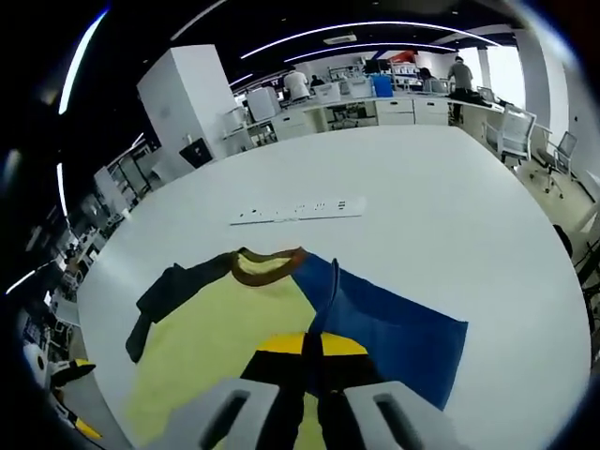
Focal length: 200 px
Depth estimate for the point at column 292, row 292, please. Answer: approximately 254 millimetres
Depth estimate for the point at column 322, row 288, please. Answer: approximately 246 millimetres
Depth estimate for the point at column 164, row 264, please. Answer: approximately 406 millimetres
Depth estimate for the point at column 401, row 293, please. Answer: approximately 213 millimetres
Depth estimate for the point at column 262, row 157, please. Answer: approximately 754 millimetres
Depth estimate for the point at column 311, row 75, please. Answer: approximately 4698 millimetres
